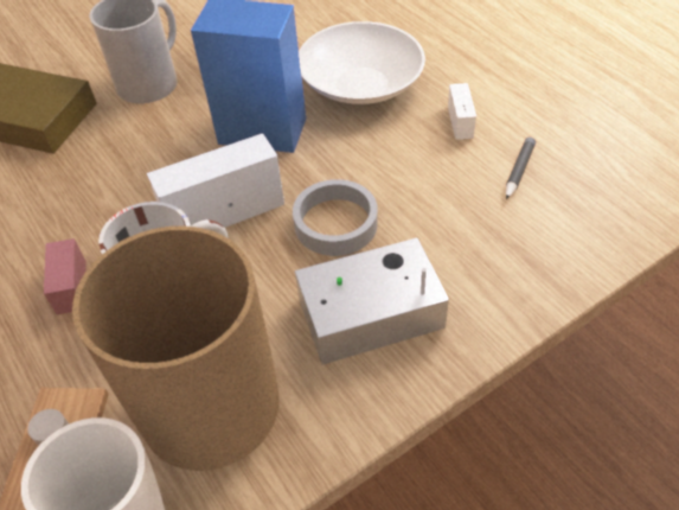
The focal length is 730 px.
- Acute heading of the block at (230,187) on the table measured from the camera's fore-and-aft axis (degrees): 67°
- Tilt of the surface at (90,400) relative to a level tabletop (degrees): 0°
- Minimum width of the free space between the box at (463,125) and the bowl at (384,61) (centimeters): 3.9 cm
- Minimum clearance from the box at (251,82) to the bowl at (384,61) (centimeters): 1.7 cm
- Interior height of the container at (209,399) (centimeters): 16.8 cm
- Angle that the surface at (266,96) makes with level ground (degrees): 90°
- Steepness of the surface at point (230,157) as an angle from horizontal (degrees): 0°
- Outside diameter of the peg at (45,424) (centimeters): 3.0 cm
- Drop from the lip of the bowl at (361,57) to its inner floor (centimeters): 3.9 cm
